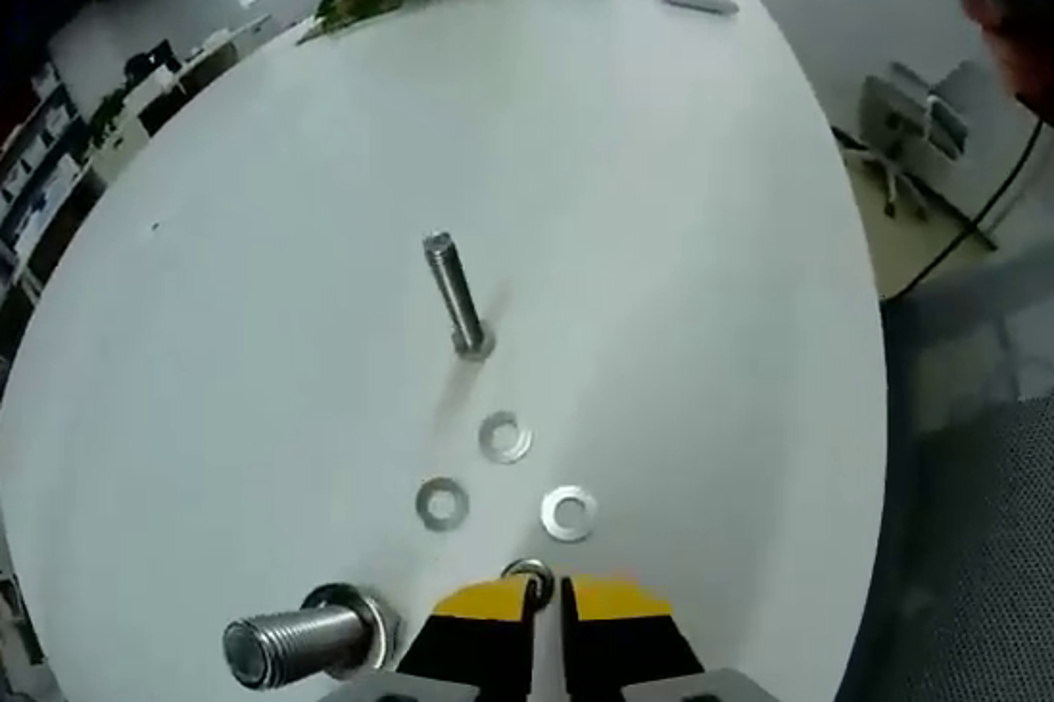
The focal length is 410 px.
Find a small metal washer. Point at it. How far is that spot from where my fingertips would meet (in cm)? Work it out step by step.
Where the fingertips would meet: pixel (536, 553), depth ≈ 12.4 cm
Small metal washer: pixel (569, 493), depth ≈ 14.2 cm
Ahead = object depth - fingertip depth = 14.2 - 12.4 = 1.8 cm
Right of the fingertips ≈ 1.1 cm
Down from the fingertips ≈ -1.6 cm
Distance = sqrt(ahead^2 + right^2 + down^2) = sqrt(1.8^2 + 1.1^2 + (-1.6)^2) = 2.6 cm
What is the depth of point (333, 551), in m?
0.14
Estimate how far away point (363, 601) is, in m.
0.12
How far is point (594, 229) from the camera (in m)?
0.19
